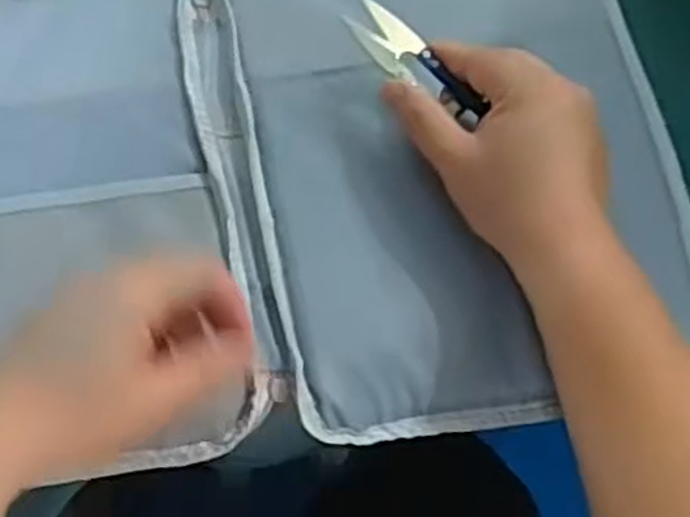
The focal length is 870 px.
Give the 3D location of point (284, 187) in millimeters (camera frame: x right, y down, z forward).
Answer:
(-35, -36, 460)

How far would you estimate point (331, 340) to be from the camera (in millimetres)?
429

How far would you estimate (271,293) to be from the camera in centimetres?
43.3

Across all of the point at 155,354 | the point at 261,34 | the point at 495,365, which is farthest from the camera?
the point at 261,34

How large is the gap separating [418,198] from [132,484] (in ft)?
2.43

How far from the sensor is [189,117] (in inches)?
18.53

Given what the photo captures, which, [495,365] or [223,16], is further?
[223,16]

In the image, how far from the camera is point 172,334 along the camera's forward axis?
0.34m

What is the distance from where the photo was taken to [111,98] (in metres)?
0.47

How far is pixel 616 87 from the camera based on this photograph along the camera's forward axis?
511 millimetres

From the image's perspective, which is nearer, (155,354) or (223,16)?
(155,354)

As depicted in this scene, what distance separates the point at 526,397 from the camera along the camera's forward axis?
17.52 inches

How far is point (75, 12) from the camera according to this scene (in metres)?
0.48

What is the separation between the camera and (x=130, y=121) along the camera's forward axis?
46.7 centimetres

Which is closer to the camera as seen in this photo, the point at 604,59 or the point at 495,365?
the point at 495,365

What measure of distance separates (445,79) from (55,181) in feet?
0.69

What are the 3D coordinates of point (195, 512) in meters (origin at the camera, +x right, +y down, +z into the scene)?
(-0.191, 0.318, 1.048)

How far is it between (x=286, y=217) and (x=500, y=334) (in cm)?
12.3

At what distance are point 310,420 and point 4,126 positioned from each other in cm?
22.9

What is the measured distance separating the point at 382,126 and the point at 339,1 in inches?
3.38

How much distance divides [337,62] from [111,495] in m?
0.76

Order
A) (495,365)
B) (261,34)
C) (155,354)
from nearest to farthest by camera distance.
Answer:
1. (155,354)
2. (495,365)
3. (261,34)

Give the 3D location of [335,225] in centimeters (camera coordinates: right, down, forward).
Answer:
(-0.8, -1.6, 45.5)
